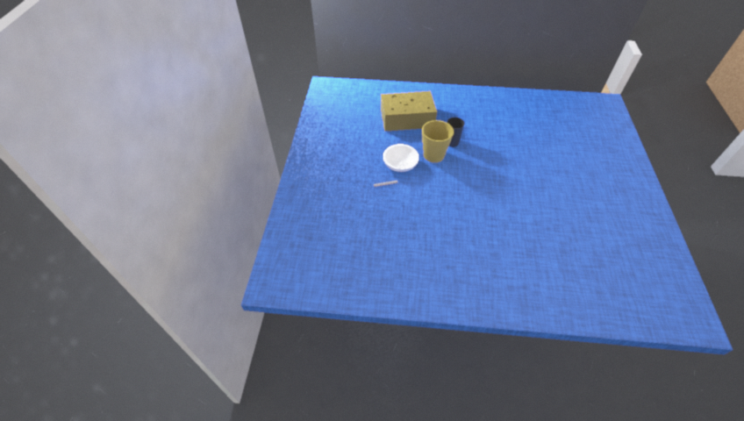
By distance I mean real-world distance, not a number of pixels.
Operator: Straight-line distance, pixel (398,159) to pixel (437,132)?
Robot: 12 cm
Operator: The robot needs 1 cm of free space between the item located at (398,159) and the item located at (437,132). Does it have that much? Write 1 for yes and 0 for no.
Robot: 1
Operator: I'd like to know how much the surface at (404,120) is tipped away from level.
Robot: 90 degrees
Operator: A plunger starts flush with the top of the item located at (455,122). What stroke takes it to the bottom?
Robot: 6 cm
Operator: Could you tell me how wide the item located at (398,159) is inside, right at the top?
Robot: 8 cm
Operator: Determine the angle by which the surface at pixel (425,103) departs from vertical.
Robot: 89 degrees
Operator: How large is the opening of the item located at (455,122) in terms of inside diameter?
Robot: 5 cm
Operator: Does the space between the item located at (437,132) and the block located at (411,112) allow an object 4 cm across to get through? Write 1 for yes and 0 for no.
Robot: 1
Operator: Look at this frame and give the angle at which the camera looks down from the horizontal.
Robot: 51 degrees
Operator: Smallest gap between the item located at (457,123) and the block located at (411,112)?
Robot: 5 cm
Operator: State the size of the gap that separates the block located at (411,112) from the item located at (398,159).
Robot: 9 cm
